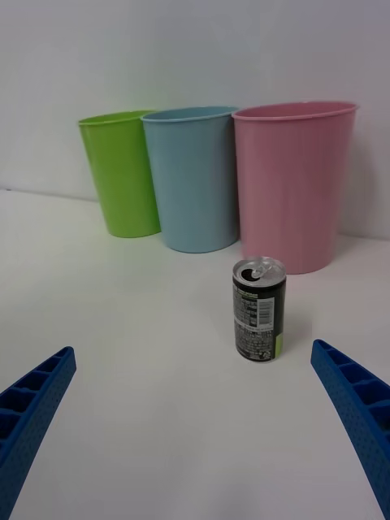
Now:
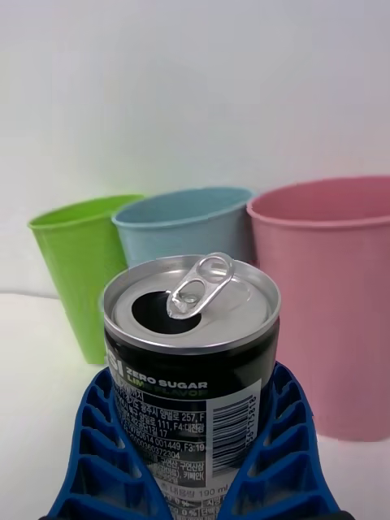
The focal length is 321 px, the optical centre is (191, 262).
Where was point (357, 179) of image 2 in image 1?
[313, 102]
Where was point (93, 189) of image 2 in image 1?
[121, 104]
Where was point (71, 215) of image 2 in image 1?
[105, 123]
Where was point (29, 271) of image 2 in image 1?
[62, 176]
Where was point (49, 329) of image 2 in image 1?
[80, 218]
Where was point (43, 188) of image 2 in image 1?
[80, 101]
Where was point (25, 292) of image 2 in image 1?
[57, 195]
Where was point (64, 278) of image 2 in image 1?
[101, 165]
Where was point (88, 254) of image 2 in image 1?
[120, 147]
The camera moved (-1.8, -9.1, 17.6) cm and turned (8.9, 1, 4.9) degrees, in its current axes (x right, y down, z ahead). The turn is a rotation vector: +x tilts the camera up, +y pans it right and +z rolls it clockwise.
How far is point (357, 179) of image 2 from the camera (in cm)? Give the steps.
In image 1: (313, 102)
Lens distortion: small
With the camera's turn undone = (313, 102) rotated by (-8.9, -1, -4.9) degrees = (288, 152)
Shift in x = 288 - 357 = -69 px
Pixels from centre = 288 - 191 = 97 px
Depth = (focal length * move right - pixels from centre * move ahead) / shift = (321 * (-1.8) - 97 * 17.6) / (-69) = (-577.8 - 1707.2) / (-69) = -2285 / (-69) = 33.1 cm
